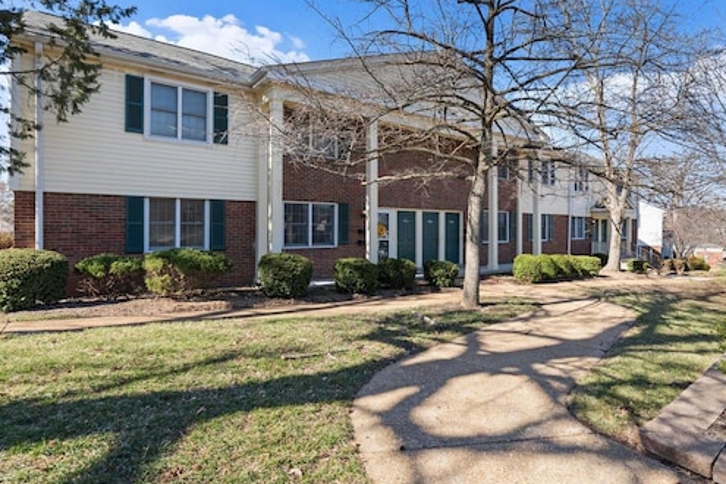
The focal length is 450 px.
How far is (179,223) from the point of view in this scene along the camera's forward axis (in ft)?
37.0

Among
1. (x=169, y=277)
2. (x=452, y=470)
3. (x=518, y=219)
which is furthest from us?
(x=518, y=219)

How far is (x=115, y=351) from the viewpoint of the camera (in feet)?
18.8

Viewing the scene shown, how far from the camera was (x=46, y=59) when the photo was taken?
379 inches

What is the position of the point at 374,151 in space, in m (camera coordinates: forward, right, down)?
(8.40, 0.24, -1.70)

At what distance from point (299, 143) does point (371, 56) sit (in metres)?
2.09

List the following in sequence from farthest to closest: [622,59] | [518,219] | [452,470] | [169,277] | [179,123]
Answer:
[518,219] > [179,123] > [169,277] > [622,59] > [452,470]

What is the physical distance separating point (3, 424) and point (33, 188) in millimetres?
7567

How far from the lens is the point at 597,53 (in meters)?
7.10

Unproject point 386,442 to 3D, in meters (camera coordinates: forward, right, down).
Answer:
(3.50, 0.19, 1.52)

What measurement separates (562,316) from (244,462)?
7.08 metres

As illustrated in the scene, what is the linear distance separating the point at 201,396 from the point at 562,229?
2139 cm

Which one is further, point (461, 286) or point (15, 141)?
point (461, 286)

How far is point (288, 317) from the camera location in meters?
8.17

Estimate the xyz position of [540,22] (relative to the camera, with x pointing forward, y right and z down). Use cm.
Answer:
(752, 310, -383)

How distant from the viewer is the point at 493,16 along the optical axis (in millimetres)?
7634

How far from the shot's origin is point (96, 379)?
474cm

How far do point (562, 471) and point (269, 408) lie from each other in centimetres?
238

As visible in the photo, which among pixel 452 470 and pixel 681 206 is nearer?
pixel 452 470

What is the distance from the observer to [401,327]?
7.21 meters

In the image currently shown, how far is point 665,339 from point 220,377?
6320mm

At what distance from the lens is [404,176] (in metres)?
8.71
